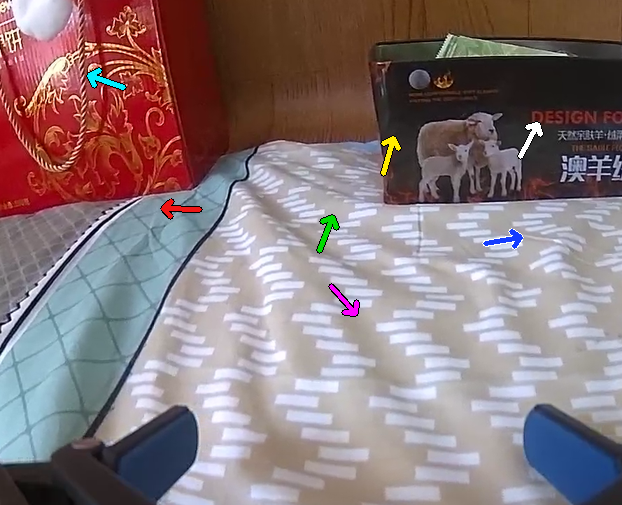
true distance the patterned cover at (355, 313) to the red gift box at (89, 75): 10.8 inches
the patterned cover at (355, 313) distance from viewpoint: 8.3 inches
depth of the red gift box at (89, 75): 13.5 inches
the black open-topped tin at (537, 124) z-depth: 10.3 inches
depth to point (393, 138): 10.9 inches
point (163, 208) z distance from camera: 13.6 inches
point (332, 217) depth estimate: 11.5 inches
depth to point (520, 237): 9.5 inches
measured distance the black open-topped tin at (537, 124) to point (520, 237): 2.7 inches
